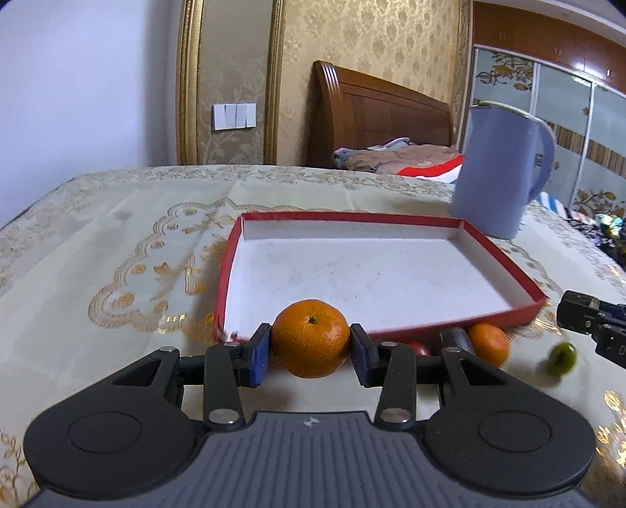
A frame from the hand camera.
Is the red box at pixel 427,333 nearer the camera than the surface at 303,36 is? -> Yes
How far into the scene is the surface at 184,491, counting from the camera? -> 0.036 m
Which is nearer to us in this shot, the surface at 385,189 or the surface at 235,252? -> The surface at 235,252
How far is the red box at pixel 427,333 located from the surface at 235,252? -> 0.194 m
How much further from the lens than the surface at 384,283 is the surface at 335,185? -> 0.268 m
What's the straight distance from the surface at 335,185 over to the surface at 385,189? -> 0.103 m
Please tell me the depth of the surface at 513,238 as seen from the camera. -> 0.449 m
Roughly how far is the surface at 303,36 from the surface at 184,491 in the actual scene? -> 1.368 m
